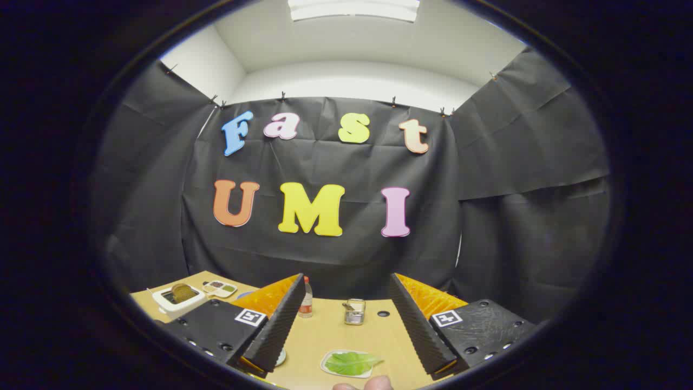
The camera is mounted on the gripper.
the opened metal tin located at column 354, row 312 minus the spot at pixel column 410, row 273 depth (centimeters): -36.5
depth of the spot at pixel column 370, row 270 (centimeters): 88.2
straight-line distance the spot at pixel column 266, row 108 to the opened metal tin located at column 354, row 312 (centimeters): 146.7
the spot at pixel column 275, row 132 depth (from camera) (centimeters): 95.7
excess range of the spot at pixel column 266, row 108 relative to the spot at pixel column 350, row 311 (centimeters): 46.1
